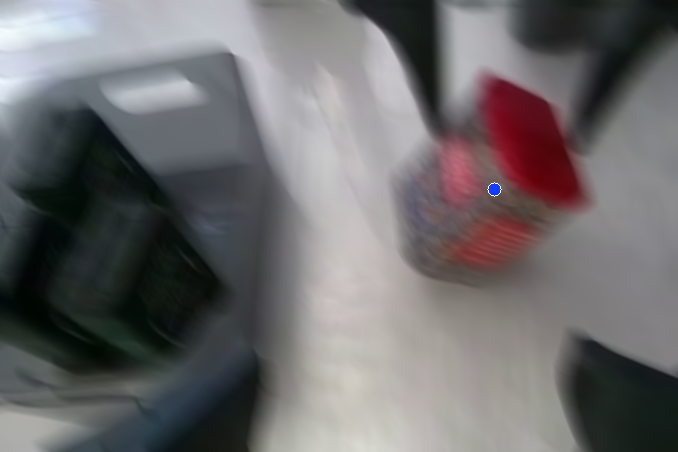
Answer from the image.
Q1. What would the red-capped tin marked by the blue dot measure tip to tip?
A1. around 0.10 meters

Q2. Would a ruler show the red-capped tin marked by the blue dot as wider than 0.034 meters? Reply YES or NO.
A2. YES

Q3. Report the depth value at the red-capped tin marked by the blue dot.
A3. 0.20 meters or so.

